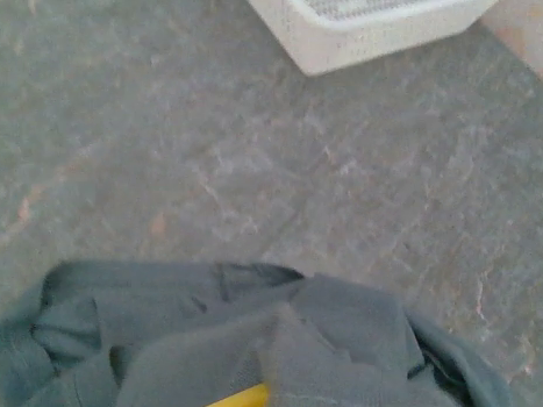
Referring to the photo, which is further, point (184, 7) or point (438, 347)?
point (184, 7)

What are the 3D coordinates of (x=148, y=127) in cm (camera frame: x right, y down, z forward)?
(-12.4, -7.6, 46.7)

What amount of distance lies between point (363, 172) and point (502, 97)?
25.3 centimetres

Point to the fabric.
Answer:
[208,331]

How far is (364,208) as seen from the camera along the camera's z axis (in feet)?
1.51

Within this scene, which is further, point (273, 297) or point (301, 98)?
point (301, 98)

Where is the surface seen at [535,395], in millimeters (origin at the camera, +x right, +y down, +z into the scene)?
(234, 170, 389)

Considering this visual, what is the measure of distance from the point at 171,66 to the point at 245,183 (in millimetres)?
169

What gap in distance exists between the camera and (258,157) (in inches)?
18.55

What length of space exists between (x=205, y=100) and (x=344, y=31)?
0.16 m

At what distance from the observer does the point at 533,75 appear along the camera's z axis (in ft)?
2.05

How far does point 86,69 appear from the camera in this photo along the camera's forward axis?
1.616 ft

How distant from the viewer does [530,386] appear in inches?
15.44

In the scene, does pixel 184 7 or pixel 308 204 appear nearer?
pixel 308 204

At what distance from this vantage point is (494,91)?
592 mm

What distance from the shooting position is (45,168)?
1.388 ft

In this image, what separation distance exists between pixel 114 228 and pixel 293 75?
10.83 inches

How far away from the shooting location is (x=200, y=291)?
0.39m
